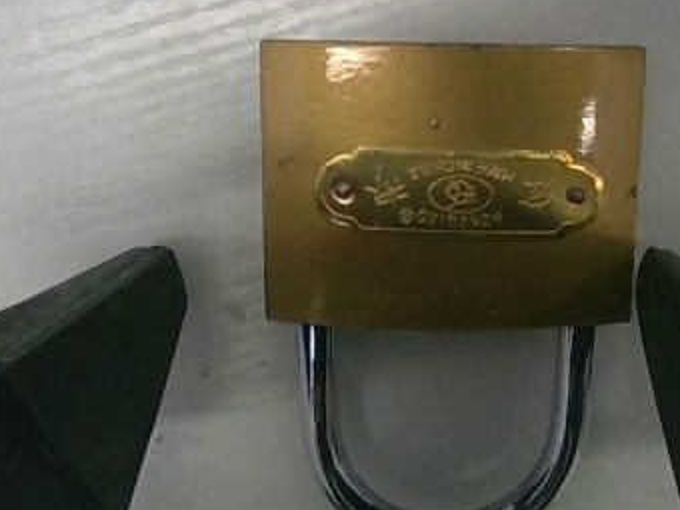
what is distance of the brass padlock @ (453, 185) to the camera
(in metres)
0.133 metres.
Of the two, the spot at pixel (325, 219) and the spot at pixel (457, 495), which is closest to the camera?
The spot at pixel (325, 219).
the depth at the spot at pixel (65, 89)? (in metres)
0.150 metres.
